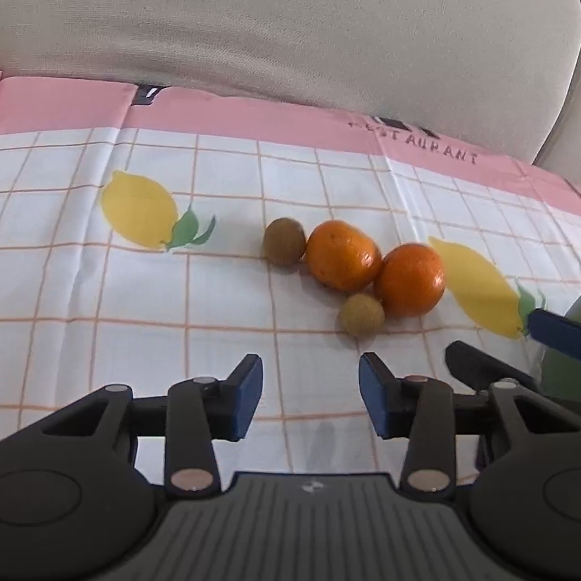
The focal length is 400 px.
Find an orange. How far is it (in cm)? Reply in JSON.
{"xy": [343, 258], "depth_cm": 22.9}
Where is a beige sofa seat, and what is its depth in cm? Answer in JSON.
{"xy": [416, 14], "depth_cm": 37.9}
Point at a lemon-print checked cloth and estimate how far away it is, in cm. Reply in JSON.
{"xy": [13, 302], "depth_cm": 18.5}
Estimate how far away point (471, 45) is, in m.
0.41
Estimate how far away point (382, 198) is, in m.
0.32
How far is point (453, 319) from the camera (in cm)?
27.0
